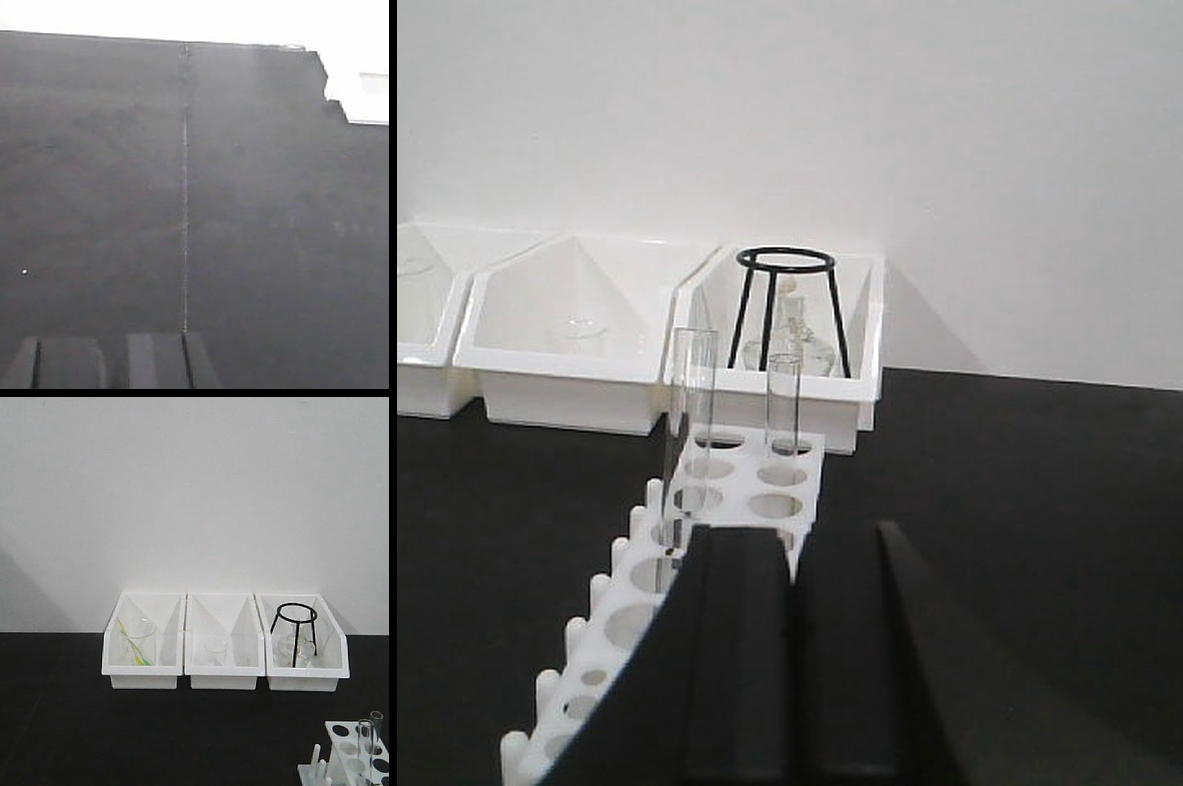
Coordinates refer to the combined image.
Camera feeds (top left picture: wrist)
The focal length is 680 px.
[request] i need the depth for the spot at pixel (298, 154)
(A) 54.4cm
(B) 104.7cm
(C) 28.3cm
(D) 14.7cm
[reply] A
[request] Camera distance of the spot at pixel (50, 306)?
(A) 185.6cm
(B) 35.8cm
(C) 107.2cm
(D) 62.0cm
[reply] B
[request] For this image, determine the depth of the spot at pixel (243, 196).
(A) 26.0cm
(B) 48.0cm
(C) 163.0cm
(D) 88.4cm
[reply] B
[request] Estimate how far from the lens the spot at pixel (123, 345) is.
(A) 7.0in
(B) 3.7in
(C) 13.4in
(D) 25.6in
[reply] C
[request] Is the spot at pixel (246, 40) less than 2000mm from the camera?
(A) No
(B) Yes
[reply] B
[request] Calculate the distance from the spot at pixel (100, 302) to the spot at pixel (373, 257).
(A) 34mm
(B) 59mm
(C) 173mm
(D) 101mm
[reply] C
